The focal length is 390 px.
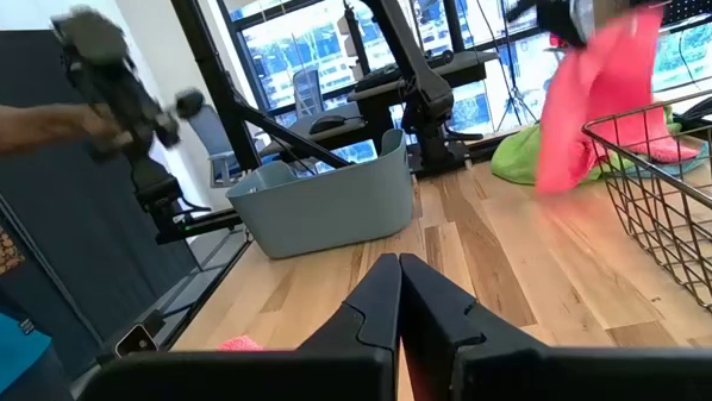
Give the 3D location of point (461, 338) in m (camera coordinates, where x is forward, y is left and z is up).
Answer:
(0.061, -0.017, -0.022)

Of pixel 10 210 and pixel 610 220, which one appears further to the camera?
pixel 10 210

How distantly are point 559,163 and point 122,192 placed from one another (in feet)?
9.176

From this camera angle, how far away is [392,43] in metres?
0.686

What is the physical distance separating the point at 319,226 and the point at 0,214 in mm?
2171

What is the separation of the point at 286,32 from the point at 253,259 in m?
3.352

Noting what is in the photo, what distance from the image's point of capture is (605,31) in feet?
1.542

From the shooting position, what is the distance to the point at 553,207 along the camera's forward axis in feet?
1.617

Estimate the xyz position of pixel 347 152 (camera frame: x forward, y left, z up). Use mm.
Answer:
(1296, 28, 159)

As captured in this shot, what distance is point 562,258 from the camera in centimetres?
39.2

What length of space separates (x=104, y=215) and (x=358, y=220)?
2472 millimetres

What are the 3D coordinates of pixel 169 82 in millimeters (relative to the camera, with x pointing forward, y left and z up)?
(3312, 1578, 1000)

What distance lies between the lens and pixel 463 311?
0.231 feet

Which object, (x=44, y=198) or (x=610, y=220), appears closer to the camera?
(x=610, y=220)

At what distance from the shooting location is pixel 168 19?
3.128 m

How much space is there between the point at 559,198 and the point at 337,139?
0.825 metres

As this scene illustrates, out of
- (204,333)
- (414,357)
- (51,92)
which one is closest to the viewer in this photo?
(414,357)

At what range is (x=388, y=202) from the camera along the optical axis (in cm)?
53.2

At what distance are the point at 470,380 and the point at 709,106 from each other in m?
0.734

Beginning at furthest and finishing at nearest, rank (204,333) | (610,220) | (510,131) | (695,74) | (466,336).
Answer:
1. (695,74)
2. (510,131)
3. (204,333)
4. (610,220)
5. (466,336)

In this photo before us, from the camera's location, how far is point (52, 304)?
2.057 metres

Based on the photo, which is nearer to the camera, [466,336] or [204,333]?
[466,336]

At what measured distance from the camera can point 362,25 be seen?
2.466m
